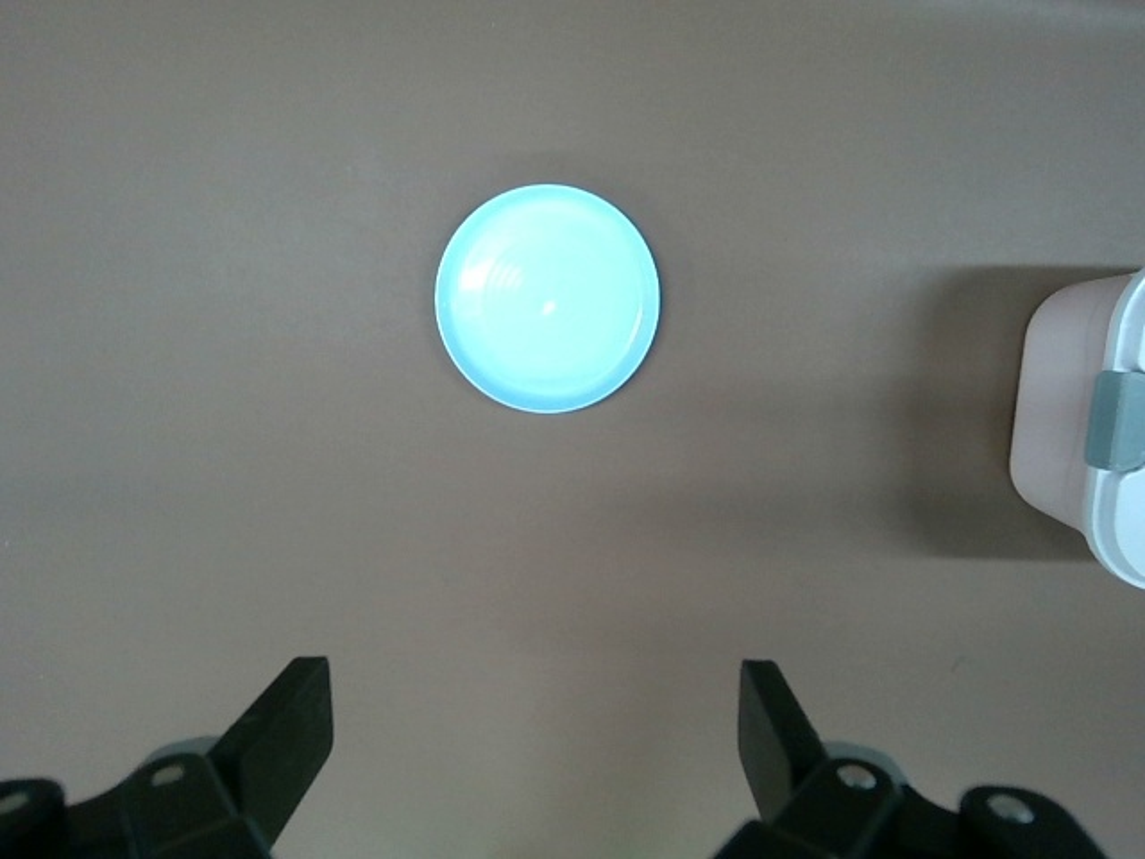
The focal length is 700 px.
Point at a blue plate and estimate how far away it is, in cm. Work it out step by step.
Position in the image: (550, 296)
Opposite edges: (547, 185), (547, 414)
Span in the image = 414 - 185 = 229 px
True span: about 18.7 cm
Distance from the camera = focal length * true span / span in the image = 700 * 18.7 / 229 = 57.2 cm
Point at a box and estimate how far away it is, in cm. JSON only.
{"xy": [1090, 425], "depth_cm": 46.2}
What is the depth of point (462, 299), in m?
0.58
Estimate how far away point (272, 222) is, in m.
0.58
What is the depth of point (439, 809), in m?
0.67
